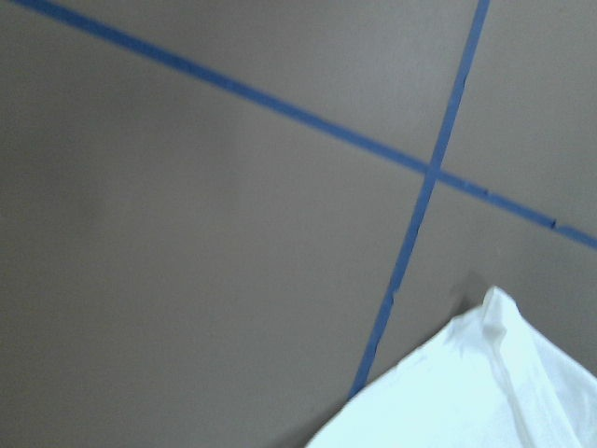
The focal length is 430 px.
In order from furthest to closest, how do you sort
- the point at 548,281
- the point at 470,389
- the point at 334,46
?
1. the point at 548,281
2. the point at 470,389
3. the point at 334,46

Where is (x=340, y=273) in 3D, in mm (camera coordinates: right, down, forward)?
(30, 35, 316)

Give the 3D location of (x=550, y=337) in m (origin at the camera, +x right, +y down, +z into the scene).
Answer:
(0.213, 0.094, 0.365)

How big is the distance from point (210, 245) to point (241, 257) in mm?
22

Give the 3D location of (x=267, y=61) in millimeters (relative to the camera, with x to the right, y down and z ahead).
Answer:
(-22, -117, 306)

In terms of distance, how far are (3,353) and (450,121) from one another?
0.348 metres

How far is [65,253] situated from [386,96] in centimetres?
24.8

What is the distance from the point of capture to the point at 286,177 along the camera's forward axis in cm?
30.7

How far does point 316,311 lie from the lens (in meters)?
0.311

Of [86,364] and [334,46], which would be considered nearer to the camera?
[86,364]

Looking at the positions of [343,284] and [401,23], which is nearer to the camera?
[343,284]

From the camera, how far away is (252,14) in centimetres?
30.4

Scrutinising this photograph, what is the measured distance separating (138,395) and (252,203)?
0.145 m

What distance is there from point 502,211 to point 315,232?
0.533 ft

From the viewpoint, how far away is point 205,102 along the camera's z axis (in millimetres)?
293

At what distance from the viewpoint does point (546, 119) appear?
37.3cm

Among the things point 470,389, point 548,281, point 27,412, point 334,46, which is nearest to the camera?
point 27,412

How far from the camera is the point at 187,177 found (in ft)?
0.947

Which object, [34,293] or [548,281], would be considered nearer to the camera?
[34,293]

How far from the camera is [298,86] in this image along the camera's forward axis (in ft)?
1.024

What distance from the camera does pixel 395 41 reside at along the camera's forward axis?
0.335 m

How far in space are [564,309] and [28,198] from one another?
41.5cm

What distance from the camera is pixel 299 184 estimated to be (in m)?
0.309
